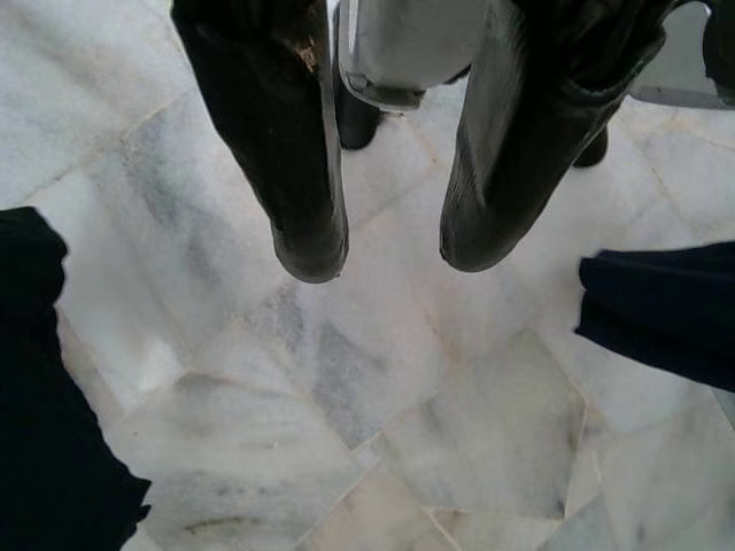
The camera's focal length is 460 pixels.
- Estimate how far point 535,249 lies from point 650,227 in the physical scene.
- 7.3 inches.
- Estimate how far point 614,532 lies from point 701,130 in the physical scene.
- 26.2 inches.
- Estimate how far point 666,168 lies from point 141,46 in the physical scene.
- 30.0 inches.
